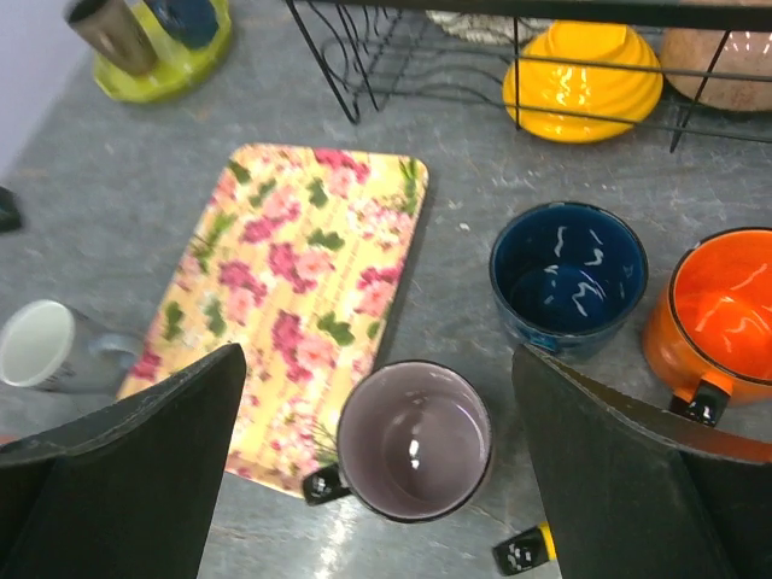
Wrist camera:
Measured from the mug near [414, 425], is the tray near [287, 274] up or down in the camera frame? up
Quick one: in the image, is the white cup right of the mug or left of it? left
Is the tray near [287, 274] to the left of the tool center point of the end effector? Write 1 for yes and 0 for no. 1
